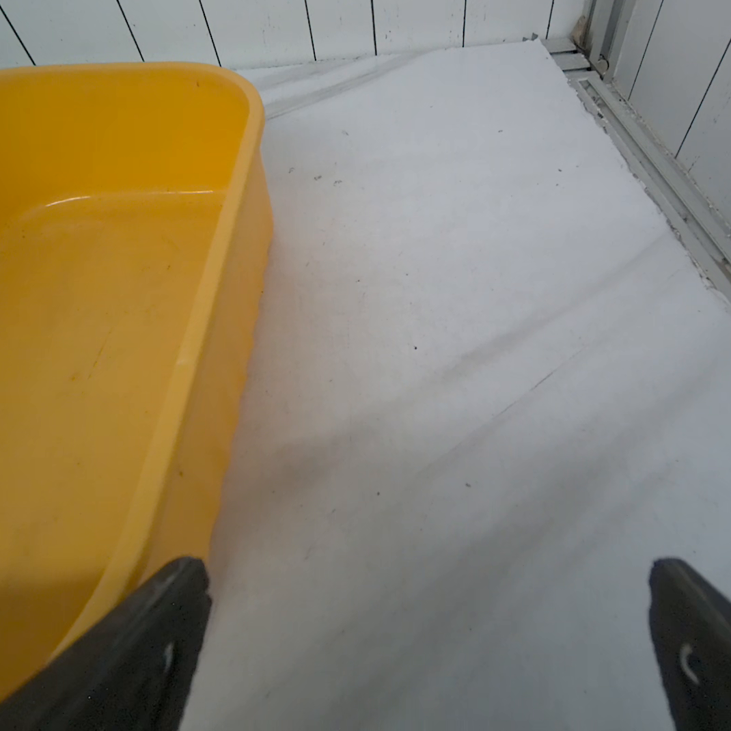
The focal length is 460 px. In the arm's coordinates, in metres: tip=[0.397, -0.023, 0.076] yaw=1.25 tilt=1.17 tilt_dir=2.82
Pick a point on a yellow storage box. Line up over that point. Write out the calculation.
Yellow storage box: pixel (2, 337)
Where the gripper would land: (429, 636)
Offset right in the picture ≈ -0.187 m
Offset up in the picture ≈ 0.101 m
Picture right, in the arm's axes = (cos(yaw), sin(yaw)) = (cos(1.25), sin(1.25)) = (0.315, 0.949)
Picture up, in the arm's axes = (-sin(yaw), cos(yaw)) = (-0.949, 0.315)
Move = offset right × picture right + offset up × picture up = -0.187 × (0.315, 0.949) + 0.101 × (-0.949, 0.315) = (-0.155, -0.146) m
Target = tip + move = (0.397, -0.023) + (-0.155, -0.146) = (0.242, -0.169) m
Distance to move = √((-0.155)² + (-0.146)²) = 0.213 m
Lined up already (within 0.02 m)? 0.213 ≥ 0.02, so no
